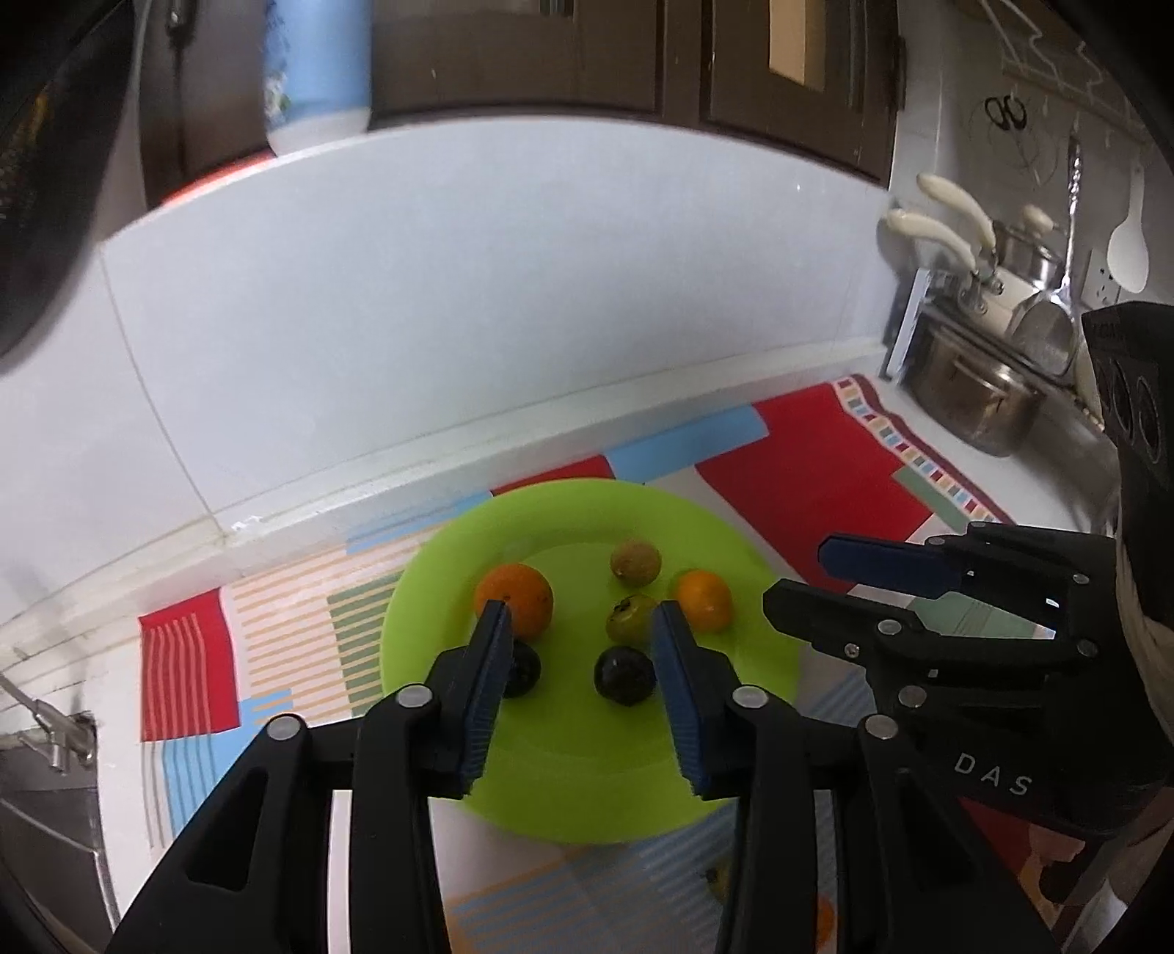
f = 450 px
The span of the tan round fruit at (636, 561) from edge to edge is 1.1 in.
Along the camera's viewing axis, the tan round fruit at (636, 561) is 9.7 in out.
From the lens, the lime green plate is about 6.6 in away.
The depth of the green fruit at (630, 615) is 8.6 in.
